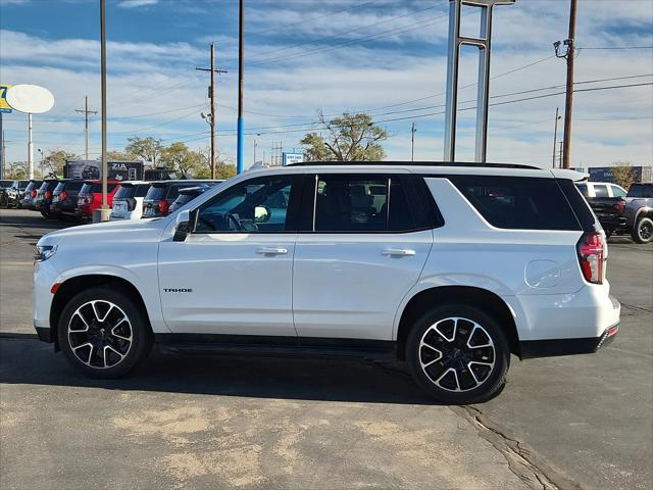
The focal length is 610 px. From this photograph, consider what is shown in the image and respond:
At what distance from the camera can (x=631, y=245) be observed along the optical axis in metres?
18.8

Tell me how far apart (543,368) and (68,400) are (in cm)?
427

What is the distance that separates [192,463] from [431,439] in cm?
158

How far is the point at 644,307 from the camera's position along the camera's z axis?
9000 mm

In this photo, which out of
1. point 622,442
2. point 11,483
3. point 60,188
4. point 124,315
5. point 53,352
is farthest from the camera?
point 60,188

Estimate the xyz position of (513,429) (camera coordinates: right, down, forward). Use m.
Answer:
(1.34, 1.32, 4.36)

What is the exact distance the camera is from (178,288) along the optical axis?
4.87 m

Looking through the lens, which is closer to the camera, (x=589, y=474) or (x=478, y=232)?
(x=589, y=474)

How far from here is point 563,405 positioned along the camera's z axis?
4.88 m

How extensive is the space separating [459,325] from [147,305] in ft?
8.19

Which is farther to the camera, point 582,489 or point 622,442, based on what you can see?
point 622,442

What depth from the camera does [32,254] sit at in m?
13.8

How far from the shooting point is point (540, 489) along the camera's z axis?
3.49 metres

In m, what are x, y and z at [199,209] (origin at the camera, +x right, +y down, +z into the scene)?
(-1.04, -0.29, 4.96)

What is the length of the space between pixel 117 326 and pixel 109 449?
1360 millimetres

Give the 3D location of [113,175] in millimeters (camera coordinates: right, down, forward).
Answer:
(-16455, -5406, 47062)

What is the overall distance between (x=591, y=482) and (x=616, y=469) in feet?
1.01

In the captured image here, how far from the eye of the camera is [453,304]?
4668 mm

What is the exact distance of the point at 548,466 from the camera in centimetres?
380

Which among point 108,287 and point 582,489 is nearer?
point 582,489

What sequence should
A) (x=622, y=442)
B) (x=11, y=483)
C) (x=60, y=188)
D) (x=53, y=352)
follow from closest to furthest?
(x=11, y=483) < (x=622, y=442) < (x=53, y=352) < (x=60, y=188)

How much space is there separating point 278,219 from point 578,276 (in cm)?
233

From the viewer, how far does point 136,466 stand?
12.0ft
